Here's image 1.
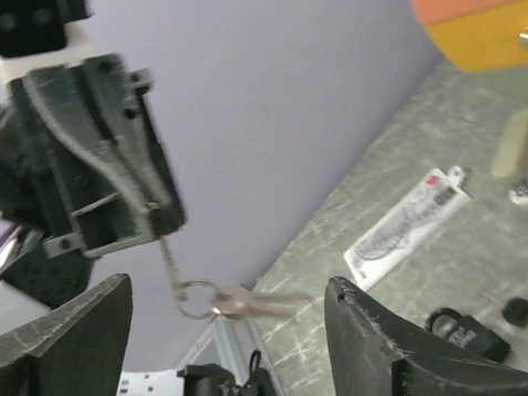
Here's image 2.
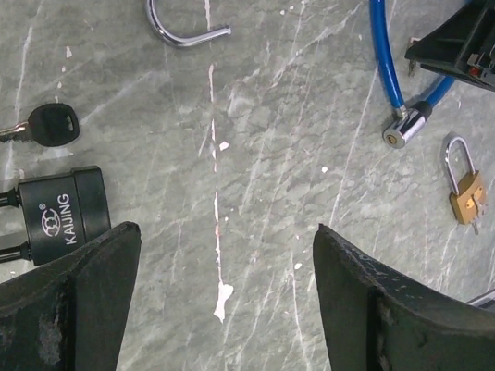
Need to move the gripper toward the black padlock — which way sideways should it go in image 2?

left

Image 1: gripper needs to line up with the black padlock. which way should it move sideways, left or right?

right

